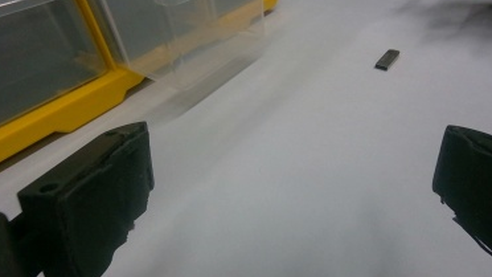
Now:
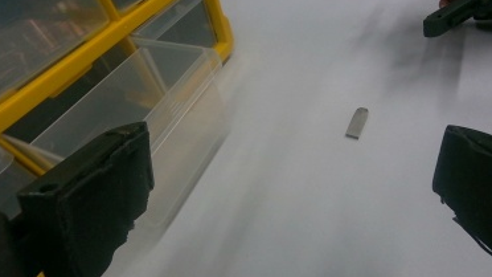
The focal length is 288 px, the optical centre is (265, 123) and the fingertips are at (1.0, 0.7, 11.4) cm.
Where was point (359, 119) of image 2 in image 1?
[390, 56]
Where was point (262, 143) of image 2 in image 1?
[292, 65]
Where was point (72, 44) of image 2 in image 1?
out of view
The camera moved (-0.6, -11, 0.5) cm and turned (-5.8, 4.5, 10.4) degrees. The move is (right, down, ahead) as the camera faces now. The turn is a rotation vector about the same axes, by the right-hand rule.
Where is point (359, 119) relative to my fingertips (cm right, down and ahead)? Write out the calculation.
In image 1: (390, 56)
Lens distortion: small
Corrected for the turn = (390, 56) rotated by (5.8, -4.5, -10.4) degrees = (351, 7)
Shift in y = 7 - 119 = -112 px
Pixels from centre = 7 - 123 = -116 px
Depth = (focal length * move down - pixels from centre * move ahead) / shift = (288 * (-11) - (-116) * 0.5) / (-112) = (-3168 - (-58)) / (-112) = -3110 / (-112) = 27.8 cm
Right of the camera = (x - centre x) * depth / focal length = (359 - 265) * 27.8 / 288 = 9.1 cm
Down from the camera = (y - centre y) * depth / focal length = (119 - 123) * 27.8 / 288 = -0.4 cm
From the fingertips = (right, down, depth) - fingertips = (9.1, -0.4, 27.8) - (1.0, 0.7, 11.4) = (8.1, -1.1, 16.4) cm
If I closed now, would that point be between the fingertips? no
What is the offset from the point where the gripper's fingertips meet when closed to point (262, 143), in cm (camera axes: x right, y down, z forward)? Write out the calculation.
In image 1: (292, 65)
Lens distortion: small
Corrected for the turn = (292, 65) rotated by (5.8, -4.5, -10.4) degrees = (256, 32)
Shift in y = 32 - 143 = -111 px
Pixels from centre = 32 - 123 = -91 px
Depth = (focal length * move down - pixels from centre * move ahead) / shift = (288 * (-11) - (-91) * 0.5) / (-111) = (-3168 - (-45.5)) / (-111) = -3122.5 / (-111) = 28.1 cm
Right of the camera = (x - centre x) * depth / focal length = (262 - 265) * 28.1 / 288 = -0.3 cm
Down from the camera = (y - centre y) * depth / focal length = (143 - 123) * 28.1 / 288 = 2.0 cm
From the fingertips = (right, down, depth) - fingertips = (-0.3, 2.0, 28.1) - (1.0, 0.7, 11.4) = (-1.3, 1.3, 16.7) cm
If I closed now, would that point be between the fingertips? no
